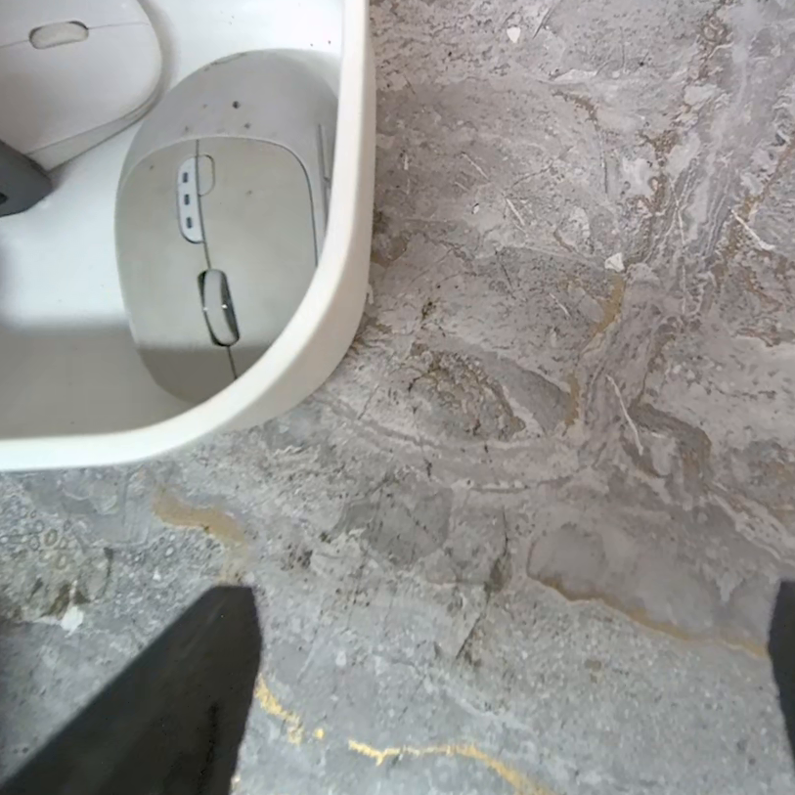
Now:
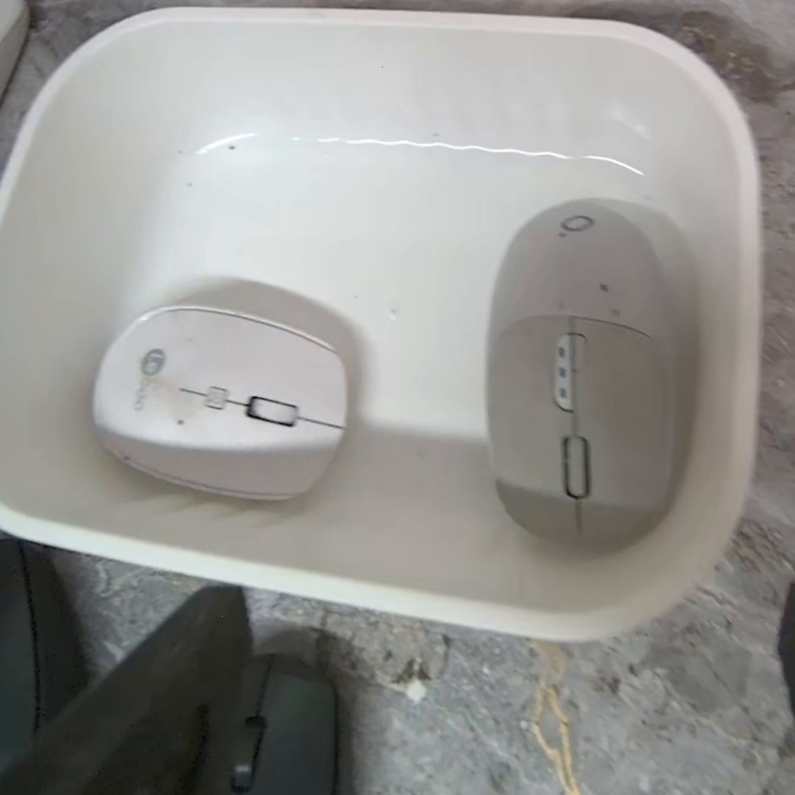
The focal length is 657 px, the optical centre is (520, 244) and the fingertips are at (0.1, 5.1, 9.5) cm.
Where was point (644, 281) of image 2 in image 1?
[285, 96]
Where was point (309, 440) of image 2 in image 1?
out of view
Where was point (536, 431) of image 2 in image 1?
[169, 276]
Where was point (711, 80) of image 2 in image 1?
out of view
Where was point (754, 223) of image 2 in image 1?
out of view
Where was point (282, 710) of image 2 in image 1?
out of view
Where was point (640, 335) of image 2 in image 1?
[273, 148]
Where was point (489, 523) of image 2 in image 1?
[141, 403]
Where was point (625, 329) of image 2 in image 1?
[256, 142]
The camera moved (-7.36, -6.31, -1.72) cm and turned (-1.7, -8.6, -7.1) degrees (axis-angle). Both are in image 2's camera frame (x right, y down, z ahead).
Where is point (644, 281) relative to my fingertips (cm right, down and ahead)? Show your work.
Same point in image 1: (285, 96)
Lens distortion: small
With the camera's turn undone = (285, 96) rotated by (1.7, 8.6, 7.1) degrees = (410, 60)
Parallax in x = 410 - 644 = -234 px
Pixels from centre = 410 - 520 = -110 px
Depth = (focal length * move right - pixels from centre * move ahead) / parallax = (657 * (-7.36) - (-110) * (-1.72)) / (-234) = (-4835.52 - 189.2) / (-234) = -5024.72 / (-234) = 21.5 cm
Right of the camera = (x - centre x) * depth / focal length = (644 - 520) * 21.5 / 657 = 4.1 cm
Down from the camera = (y - centre y) * depth / focal length = (281 - 244) * 21.5 / 657 = 1.2 cm
From the fingertips = (right, down, depth) - fingertips = (4.1, 1.2, 21.5) - (0.1, 5.1, 9.5) = (4.0, -3.9, 12.0) cm
Would closing now pinch that exact spot? no
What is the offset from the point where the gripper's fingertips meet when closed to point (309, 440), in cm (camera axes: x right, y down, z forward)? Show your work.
Same point in image 1: out of view, so can't triangulate
Depth by eye ~ 23.5 cm
Right of the camera ~ -7.5 cm
Down from the camera ~ 6.5 cm
From the fingertips = (right, down, depth) - fingertips = (-7.5, 6.5, 23.5) - (0.1, 5.1, 9.5) = (-7.6, 1.4, 14.0) cm
Would closing now pinch that exact spot? no
